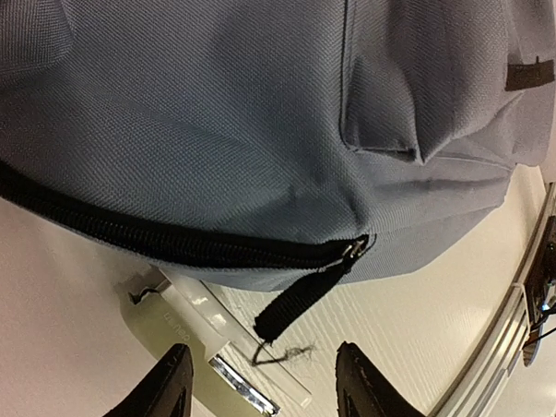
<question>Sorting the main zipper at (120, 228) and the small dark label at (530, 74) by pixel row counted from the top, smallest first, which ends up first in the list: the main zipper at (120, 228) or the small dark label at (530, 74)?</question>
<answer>the small dark label</answer>
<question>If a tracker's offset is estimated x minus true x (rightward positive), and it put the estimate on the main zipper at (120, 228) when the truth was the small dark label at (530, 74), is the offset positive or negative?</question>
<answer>negative</answer>
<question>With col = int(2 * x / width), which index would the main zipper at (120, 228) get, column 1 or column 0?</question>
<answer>column 0</answer>
